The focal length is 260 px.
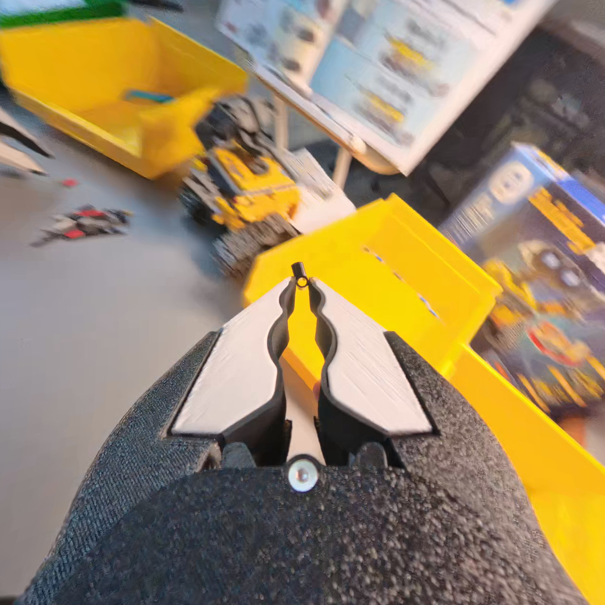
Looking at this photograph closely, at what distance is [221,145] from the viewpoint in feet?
1.005

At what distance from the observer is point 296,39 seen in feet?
1.115

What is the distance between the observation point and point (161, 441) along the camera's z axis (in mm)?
61

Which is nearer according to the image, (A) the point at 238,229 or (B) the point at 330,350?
(B) the point at 330,350

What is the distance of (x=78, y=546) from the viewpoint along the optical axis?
45 mm

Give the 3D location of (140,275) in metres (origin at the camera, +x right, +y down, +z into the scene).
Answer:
(-0.206, -0.034, 0.338)

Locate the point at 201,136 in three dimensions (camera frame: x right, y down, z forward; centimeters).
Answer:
(-11.4, -18.8, 30.3)

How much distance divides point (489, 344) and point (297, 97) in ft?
1.493

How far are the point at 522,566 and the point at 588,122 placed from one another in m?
1.769

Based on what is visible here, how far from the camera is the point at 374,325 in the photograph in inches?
3.85

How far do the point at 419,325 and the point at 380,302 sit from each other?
0.073 meters

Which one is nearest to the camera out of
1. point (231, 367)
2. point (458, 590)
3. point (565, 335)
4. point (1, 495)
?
point (458, 590)

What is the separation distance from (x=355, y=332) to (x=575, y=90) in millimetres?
1646

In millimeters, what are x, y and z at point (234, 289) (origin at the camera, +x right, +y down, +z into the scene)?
(-94, -18, 366)

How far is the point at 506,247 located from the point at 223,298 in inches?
15.58

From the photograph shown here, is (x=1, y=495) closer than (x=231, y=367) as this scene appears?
No

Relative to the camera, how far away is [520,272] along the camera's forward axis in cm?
35.1

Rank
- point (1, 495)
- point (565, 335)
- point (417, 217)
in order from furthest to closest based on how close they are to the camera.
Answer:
point (417, 217), point (565, 335), point (1, 495)

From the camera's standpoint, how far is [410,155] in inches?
12.88

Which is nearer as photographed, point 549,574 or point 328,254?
point 549,574

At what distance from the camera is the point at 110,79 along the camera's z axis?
1.583 feet

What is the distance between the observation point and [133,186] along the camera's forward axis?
0.410m

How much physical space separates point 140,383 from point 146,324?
0.069 meters
